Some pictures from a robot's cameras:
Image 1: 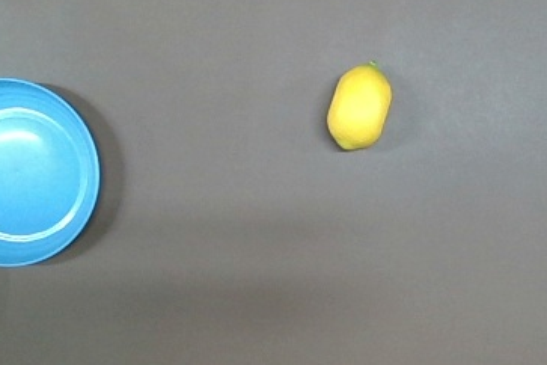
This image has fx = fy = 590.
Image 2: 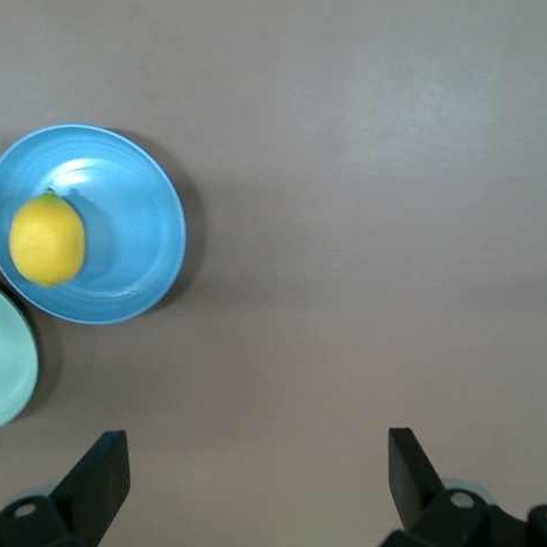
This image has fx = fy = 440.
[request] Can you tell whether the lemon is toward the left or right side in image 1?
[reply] Right.
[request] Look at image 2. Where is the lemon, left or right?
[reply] Left.
